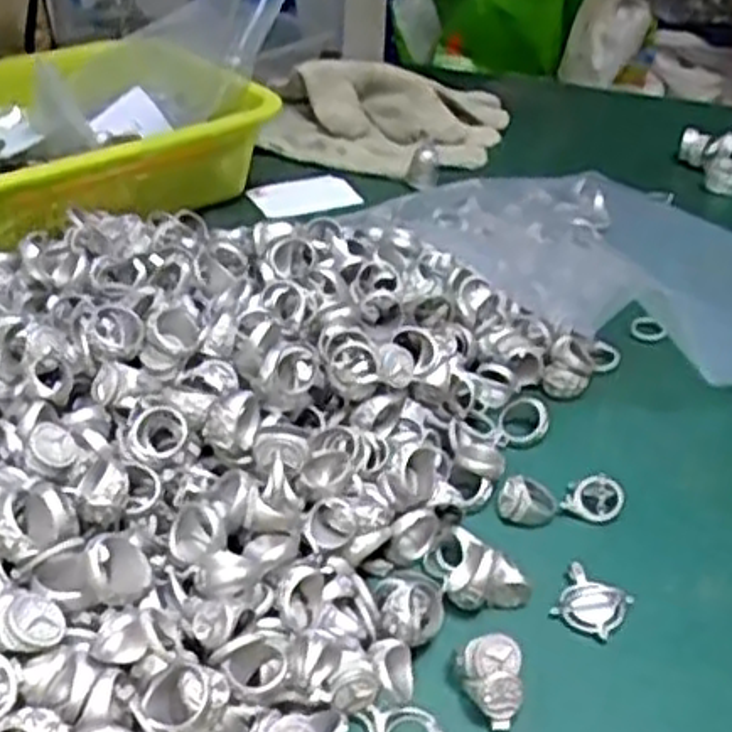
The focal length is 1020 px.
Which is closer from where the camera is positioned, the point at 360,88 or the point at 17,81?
the point at 17,81

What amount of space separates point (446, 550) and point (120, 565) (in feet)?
0.50

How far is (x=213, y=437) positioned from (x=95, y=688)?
11.9 centimetres

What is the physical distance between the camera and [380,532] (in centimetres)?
42.1

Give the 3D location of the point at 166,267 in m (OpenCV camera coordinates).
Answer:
(-0.101, -0.050, 0.521)

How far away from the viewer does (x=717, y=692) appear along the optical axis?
39.1 centimetres

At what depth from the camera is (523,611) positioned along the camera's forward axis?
418 mm

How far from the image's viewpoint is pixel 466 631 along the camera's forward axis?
41.0 cm

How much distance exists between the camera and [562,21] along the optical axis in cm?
191.6

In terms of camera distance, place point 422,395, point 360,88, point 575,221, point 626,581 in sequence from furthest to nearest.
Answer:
point 360,88 → point 575,221 → point 422,395 → point 626,581

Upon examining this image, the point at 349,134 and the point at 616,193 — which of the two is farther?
the point at 349,134

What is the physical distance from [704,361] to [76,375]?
0.37 metres

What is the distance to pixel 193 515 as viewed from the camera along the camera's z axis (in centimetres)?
39.5

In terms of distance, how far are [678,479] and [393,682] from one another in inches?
7.74

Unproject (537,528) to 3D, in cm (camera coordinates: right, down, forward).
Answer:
(7.8, 7.4, 46.1)

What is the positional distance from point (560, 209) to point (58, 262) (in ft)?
1.14

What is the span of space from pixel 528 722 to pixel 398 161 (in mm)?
543

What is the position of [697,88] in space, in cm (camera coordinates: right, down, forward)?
(66.0, -55.1, 206.9)

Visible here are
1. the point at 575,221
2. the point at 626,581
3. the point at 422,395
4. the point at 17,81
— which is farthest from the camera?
the point at 17,81

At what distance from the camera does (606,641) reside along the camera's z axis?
407 mm

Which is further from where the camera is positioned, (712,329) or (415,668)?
(712,329)

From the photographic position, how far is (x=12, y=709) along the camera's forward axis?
31.2cm

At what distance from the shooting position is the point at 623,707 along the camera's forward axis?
380mm
